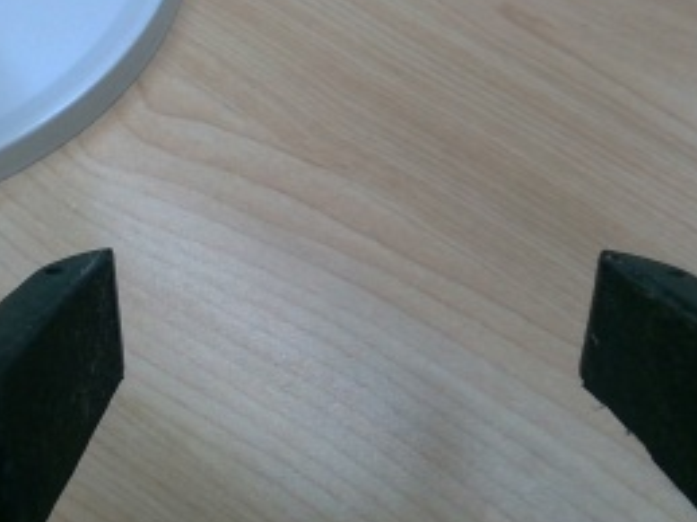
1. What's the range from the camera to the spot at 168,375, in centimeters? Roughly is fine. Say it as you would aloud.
Fifteen centimetres
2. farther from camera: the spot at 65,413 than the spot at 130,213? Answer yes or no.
No
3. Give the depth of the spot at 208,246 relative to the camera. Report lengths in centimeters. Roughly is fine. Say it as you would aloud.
Seventeen centimetres
